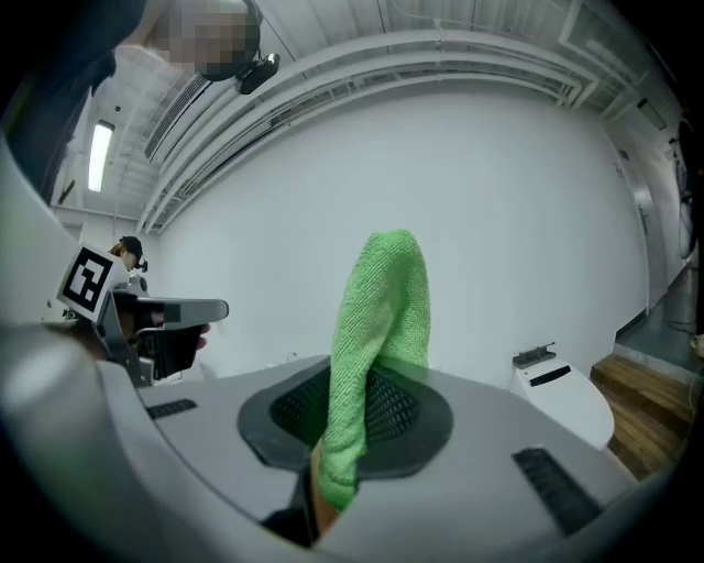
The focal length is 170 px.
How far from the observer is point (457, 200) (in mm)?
807

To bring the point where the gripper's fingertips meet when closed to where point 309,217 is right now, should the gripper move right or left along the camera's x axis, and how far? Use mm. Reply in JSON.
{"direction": "left", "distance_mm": 277}

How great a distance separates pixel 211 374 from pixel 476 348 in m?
2.568

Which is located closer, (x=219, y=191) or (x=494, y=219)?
(x=494, y=219)

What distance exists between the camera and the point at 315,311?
104.2 centimetres

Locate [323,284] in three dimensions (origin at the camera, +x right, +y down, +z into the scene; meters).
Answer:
(-0.173, 0.043, 1.027)

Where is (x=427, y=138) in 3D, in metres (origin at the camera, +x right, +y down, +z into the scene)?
(0.500, -0.921, 0.845)

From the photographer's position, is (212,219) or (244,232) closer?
(244,232)

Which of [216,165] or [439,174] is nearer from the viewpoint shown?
[439,174]

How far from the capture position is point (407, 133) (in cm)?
88.1

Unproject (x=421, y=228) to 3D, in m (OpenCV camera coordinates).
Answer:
(0.393, -0.276, 0.867)

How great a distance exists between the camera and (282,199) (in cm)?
114.1

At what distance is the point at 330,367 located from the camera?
0.090 metres

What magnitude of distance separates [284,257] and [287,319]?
436 millimetres

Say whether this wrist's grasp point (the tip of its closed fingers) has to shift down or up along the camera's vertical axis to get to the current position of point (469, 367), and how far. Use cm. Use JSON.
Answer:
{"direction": "down", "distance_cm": 47.2}

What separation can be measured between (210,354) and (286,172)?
2.037 metres

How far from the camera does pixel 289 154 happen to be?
3.750 feet

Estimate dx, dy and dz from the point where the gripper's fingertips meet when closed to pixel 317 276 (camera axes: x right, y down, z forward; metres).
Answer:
(-0.211, -0.058, 0.935)

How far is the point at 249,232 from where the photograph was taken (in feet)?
4.041

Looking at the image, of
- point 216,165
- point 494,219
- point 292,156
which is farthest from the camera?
point 216,165

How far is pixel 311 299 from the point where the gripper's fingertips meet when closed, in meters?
0.981

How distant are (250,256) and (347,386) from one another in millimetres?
1419

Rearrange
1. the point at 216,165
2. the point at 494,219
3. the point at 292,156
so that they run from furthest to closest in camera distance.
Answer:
the point at 216,165 → the point at 292,156 → the point at 494,219

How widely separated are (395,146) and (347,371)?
1263mm

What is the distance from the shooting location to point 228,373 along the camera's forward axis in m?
1.340

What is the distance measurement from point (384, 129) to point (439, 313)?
127.5cm

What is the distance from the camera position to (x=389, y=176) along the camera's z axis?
3.013 ft
